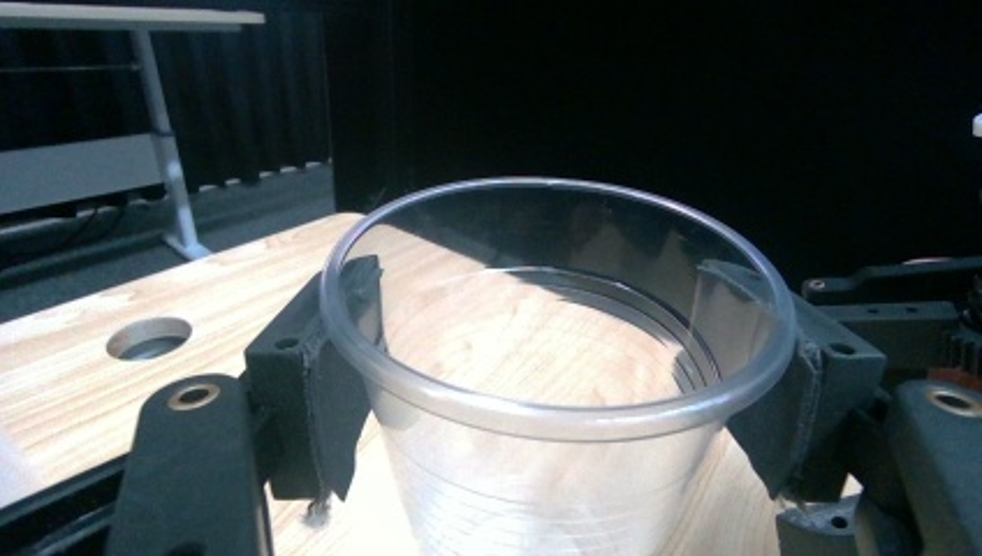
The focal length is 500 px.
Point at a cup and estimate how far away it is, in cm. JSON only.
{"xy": [587, 311], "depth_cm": 14.2}
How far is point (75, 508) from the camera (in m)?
0.06
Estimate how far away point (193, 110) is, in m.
1.93
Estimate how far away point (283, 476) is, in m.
0.08
